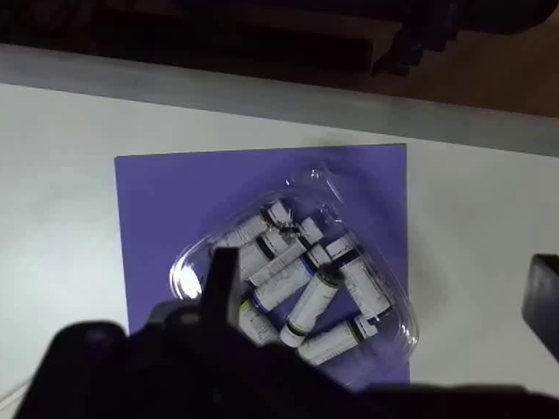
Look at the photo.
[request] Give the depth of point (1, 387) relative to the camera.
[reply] The camera is 50.8 cm from point (1, 387).
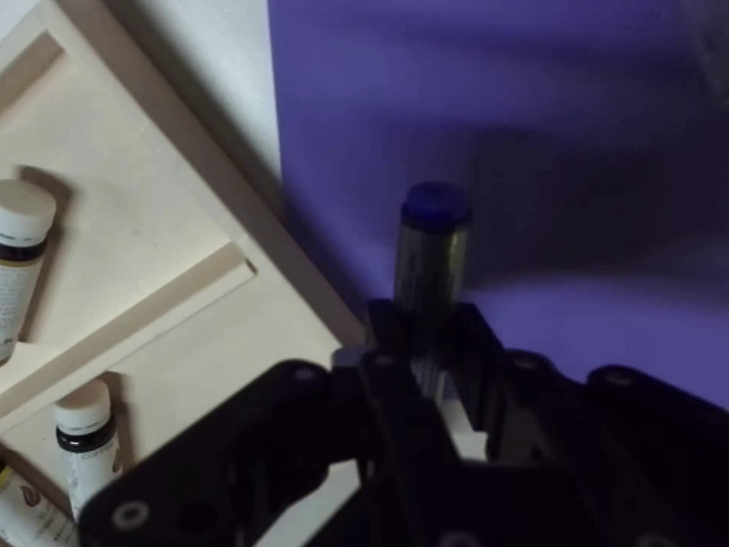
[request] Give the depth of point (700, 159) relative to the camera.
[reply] The camera is 18.3 cm from point (700, 159).
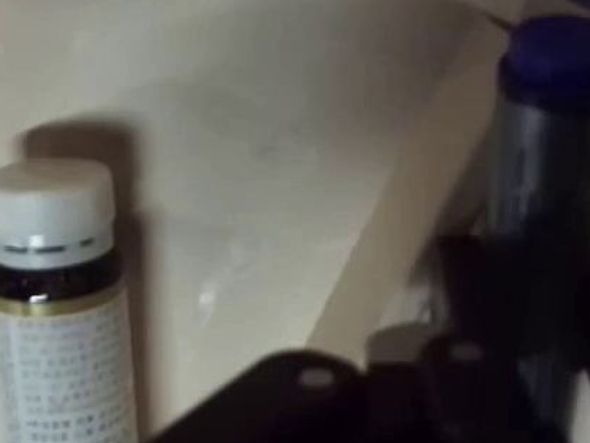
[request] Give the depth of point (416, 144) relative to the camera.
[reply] The camera is 18.7 cm from point (416, 144).
